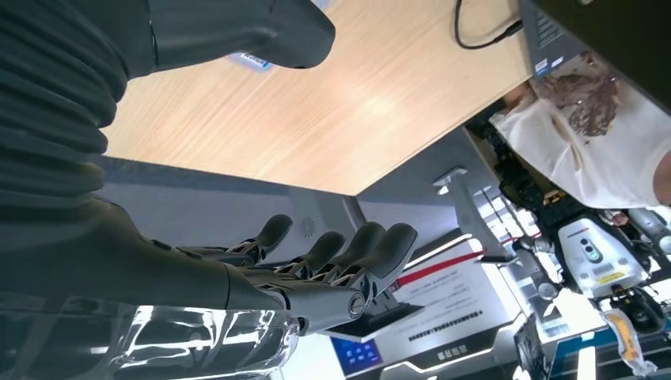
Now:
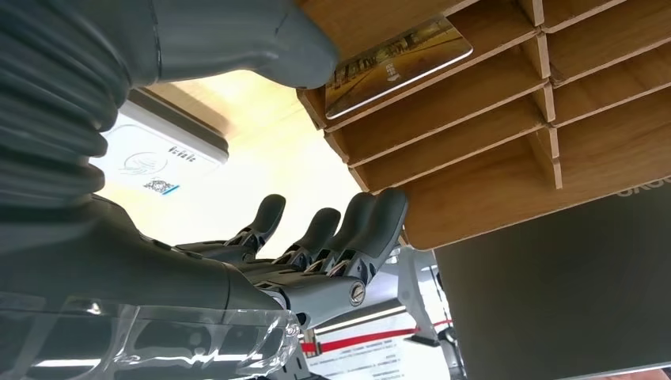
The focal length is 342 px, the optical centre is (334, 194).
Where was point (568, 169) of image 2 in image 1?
out of view
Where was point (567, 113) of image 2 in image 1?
out of view
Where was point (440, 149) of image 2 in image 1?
out of view
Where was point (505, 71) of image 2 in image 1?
out of view
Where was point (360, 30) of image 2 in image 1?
out of view
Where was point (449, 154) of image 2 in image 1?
out of view
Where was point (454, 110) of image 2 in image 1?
out of view
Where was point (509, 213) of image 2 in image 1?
out of view
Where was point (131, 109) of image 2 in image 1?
out of view
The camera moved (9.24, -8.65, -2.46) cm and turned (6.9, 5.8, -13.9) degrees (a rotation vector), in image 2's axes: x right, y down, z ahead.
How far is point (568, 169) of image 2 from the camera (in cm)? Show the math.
Same point in image 1: out of view, so can't triangulate
Depth by eye ≈ 19.6 cm
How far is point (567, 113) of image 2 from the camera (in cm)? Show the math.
Same point in image 1: out of view, so can't triangulate
Depth by eye ≈ 16.2 cm
